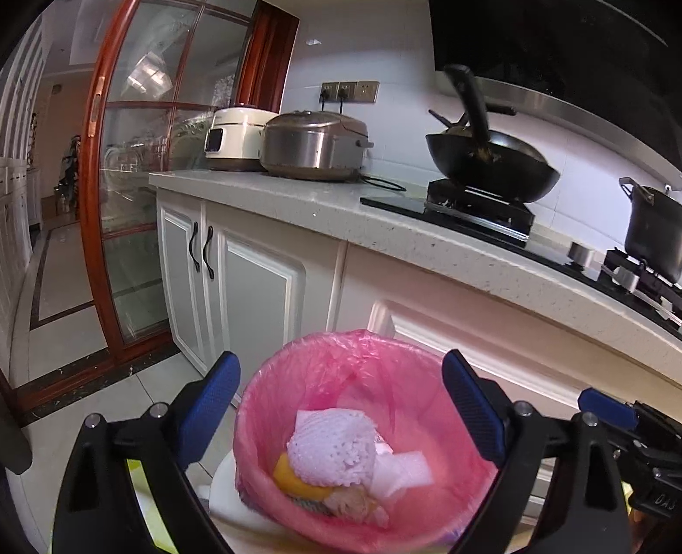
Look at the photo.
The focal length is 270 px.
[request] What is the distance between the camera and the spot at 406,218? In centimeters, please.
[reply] 33.4
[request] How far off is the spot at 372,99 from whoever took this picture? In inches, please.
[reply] 32.0
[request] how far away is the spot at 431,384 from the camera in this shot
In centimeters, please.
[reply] 27.9
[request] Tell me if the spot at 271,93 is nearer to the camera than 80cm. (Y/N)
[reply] N
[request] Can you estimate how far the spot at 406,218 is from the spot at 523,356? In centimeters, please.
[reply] 23.1
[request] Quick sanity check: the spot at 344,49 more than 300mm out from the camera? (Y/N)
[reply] Y
